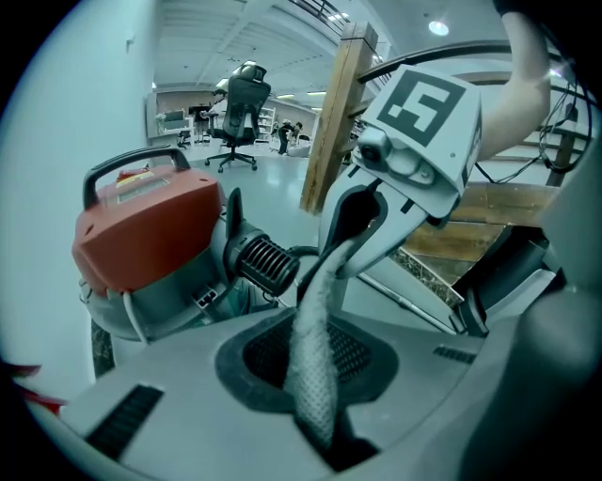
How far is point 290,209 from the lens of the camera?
1.021m

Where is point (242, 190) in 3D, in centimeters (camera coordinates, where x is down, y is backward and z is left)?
(-42.2, -112.4, 49.5)

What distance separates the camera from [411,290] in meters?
0.626

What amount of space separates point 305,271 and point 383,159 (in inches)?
21.84

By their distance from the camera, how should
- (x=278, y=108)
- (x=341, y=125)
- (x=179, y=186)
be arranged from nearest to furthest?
(x=179, y=186) → (x=341, y=125) → (x=278, y=108)

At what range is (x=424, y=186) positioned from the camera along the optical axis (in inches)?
3.23

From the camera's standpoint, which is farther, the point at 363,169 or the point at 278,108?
the point at 278,108

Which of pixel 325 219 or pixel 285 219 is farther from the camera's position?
pixel 285 219

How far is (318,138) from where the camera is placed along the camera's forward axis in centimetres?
74.5

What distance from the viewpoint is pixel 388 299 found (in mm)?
575

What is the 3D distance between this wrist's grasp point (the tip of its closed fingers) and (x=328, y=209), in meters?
0.100

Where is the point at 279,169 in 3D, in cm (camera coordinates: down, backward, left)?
(-98.5, -185.9, 28.9)

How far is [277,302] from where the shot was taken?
18.27 inches

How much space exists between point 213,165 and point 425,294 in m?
2.365

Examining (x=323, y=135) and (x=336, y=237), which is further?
(x=323, y=135)

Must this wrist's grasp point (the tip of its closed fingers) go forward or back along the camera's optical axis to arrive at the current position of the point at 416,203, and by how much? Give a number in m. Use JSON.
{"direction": "back", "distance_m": 0.019}

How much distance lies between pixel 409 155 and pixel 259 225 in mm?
779

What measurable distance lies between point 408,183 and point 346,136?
84.8cm

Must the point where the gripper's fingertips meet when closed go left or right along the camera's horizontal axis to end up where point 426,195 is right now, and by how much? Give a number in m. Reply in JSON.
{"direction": "right", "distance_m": 0.088}

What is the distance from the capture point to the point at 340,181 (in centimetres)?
14.6

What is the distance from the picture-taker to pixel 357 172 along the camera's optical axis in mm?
132

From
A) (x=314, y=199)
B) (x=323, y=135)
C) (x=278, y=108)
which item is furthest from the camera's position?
(x=278, y=108)

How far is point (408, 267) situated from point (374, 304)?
401 millimetres

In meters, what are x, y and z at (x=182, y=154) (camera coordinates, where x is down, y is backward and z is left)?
(-0.114, -0.140, 0.158)

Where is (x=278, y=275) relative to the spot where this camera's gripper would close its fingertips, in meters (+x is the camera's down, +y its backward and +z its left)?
(-0.020, -0.018, 0.028)

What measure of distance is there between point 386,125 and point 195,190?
0.171 meters

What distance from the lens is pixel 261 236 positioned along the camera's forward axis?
14.9cm
